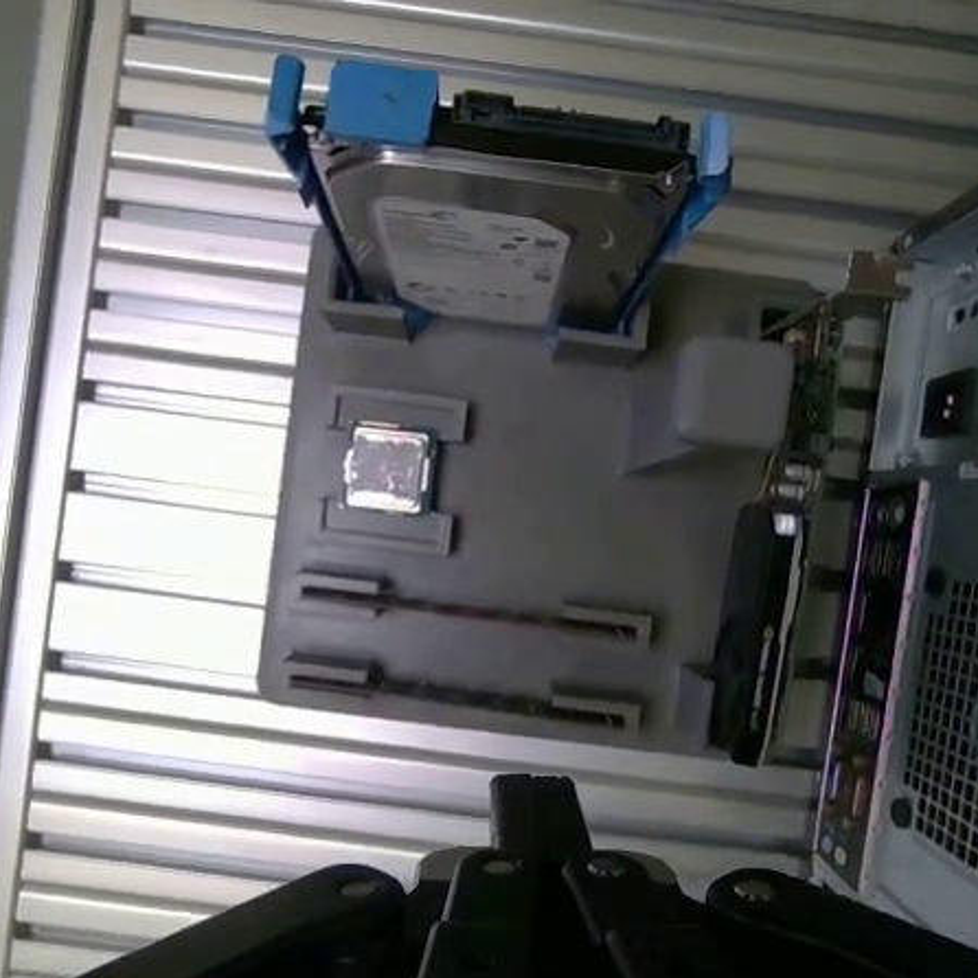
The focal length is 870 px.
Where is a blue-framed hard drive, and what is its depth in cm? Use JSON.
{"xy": [483, 231], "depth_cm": 25.9}
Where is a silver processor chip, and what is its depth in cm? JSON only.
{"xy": [387, 465], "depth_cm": 35.3}
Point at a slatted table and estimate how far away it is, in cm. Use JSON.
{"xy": [167, 288], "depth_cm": 37.1}
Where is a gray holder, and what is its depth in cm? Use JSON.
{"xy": [494, 538], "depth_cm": 36.5}
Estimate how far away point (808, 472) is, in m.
0.29
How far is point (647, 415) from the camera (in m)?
0.33
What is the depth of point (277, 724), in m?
0.37
